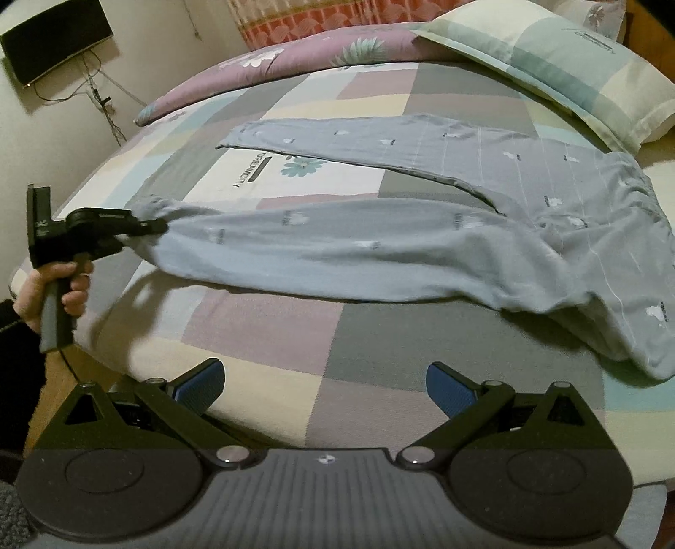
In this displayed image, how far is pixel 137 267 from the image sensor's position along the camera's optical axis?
0.425 meters

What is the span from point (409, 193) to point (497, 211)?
0.360 ft

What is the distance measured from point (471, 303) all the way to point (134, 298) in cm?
42.2

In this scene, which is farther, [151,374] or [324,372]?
[151,374]

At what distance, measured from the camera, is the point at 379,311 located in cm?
27.6

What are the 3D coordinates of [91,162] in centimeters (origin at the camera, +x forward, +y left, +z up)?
(135.1, 141.4, 76.1)

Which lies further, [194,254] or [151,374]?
[194,254]

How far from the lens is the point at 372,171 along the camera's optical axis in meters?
0.411

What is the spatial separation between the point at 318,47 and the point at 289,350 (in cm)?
99.7

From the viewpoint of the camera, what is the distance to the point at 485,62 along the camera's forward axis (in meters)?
0.522

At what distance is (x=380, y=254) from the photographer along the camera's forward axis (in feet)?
0.947

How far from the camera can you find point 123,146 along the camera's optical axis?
1.045m

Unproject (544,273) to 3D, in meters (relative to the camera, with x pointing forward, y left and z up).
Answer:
(0.215, -0.177, 0.014)

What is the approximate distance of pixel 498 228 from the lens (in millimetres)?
245

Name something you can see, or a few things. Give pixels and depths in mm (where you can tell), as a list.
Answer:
- dark screen (55,38)
- checked pillow (569,68)
- patchwork bedsheet (274,333): 291 mm
- purple flowered quilt (274,58): 861 mm

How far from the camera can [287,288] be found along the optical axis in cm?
31.3

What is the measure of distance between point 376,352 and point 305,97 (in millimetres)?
694

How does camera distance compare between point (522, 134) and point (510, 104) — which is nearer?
point (522, 134)
